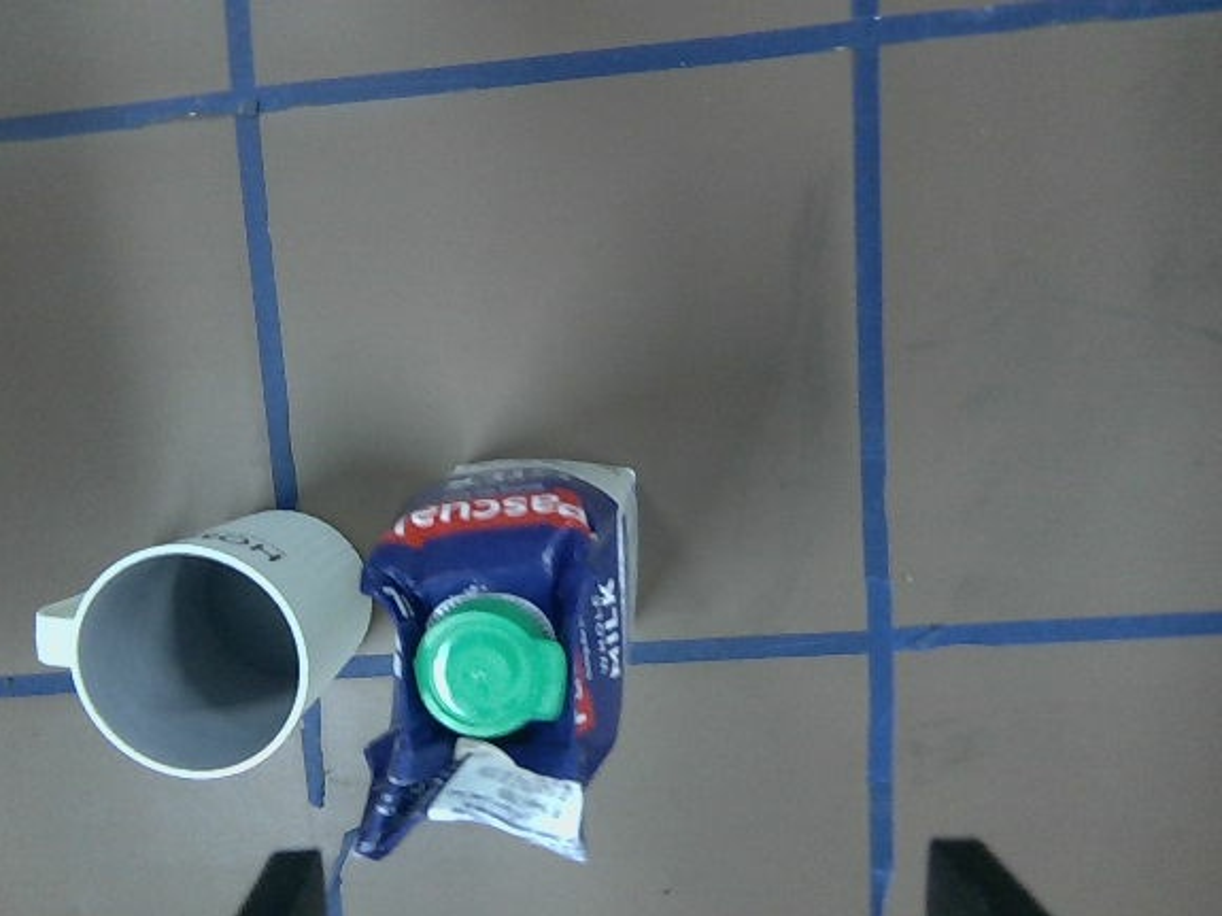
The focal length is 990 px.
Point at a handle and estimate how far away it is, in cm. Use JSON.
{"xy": [58, 632], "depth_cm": 34.9}
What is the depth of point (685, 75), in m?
0.37
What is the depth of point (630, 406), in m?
0.40
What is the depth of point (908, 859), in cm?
41.9
